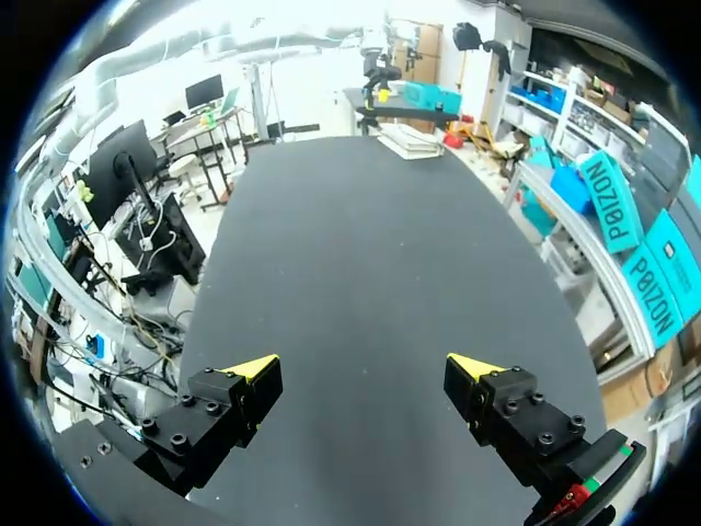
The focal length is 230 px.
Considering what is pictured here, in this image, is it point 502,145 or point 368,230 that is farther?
point 502,145

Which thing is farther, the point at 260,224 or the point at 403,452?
the point at 260,224

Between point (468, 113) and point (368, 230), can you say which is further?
point (468, 113)

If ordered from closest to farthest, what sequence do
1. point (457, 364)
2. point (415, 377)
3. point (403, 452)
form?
1. point (457, 364)
2. point (403, 452)
3. point (415, 377)

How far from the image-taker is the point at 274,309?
1.052ft

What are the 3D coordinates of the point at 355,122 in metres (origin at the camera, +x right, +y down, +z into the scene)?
(-0.088, -1.805, 2.375)

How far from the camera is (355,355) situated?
285 mm

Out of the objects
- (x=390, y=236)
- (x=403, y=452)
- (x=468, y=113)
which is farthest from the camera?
(x=468, y=113)

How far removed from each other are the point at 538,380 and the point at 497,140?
12.405 ft

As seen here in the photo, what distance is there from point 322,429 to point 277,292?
209 mm

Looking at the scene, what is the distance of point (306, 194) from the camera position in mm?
503

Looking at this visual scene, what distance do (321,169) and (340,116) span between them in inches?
96.86

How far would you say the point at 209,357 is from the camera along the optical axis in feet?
0.867

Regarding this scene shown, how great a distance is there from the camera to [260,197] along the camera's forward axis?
1.640 ft

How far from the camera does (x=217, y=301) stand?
0.322 metres

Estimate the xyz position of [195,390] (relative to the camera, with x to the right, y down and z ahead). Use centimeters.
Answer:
(-6.2, 4.4, 6.1)

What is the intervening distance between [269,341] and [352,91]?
216.7 centimetres

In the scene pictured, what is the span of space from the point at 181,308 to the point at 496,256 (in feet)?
4.171

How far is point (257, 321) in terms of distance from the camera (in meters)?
0.307

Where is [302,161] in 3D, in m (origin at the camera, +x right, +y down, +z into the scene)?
(-0.177, -0.327, 0.616)

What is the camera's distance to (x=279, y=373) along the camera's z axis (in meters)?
0.108

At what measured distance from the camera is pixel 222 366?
25.9 centimetres

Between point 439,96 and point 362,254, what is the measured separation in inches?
55.31
